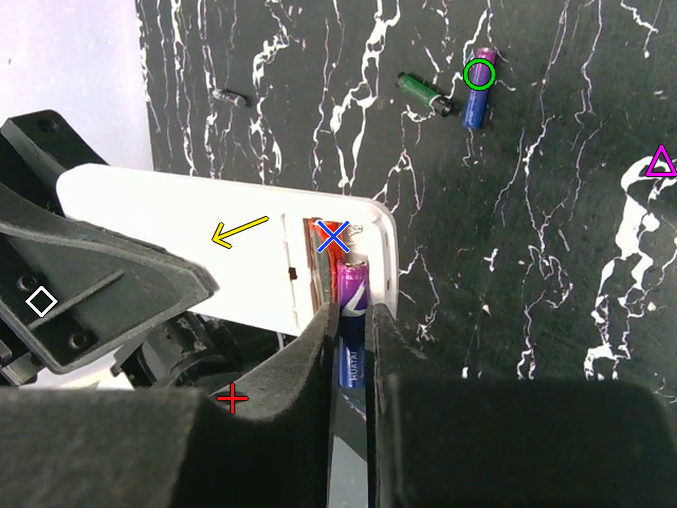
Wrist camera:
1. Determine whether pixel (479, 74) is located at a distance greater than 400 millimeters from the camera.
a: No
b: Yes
a: No
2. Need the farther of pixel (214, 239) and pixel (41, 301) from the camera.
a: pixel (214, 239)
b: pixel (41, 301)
b: pixel (41, 301)
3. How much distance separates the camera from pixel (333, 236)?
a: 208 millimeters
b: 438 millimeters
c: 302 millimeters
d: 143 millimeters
d: 143 millimeters
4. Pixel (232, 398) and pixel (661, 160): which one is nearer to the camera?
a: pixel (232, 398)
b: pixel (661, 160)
a: pixel (232, 398)
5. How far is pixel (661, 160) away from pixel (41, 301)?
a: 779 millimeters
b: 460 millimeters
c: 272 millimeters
c: 272 millimeters
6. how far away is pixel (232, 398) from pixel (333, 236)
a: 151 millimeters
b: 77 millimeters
b: 77 millimeters
